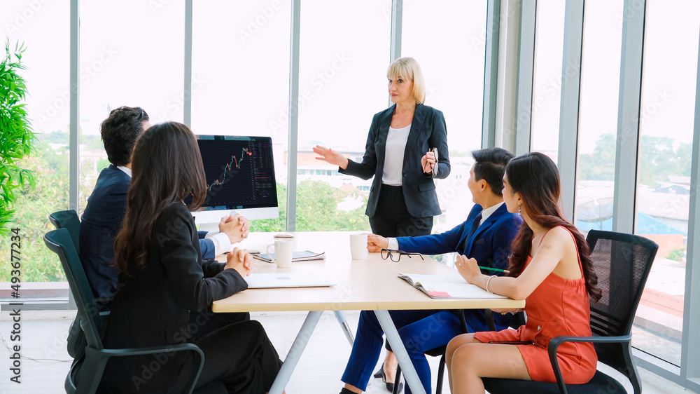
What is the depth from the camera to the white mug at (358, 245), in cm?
211.1
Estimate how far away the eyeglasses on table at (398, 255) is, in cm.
220.5
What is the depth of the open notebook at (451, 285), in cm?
162.8
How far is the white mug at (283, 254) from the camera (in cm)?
191.6
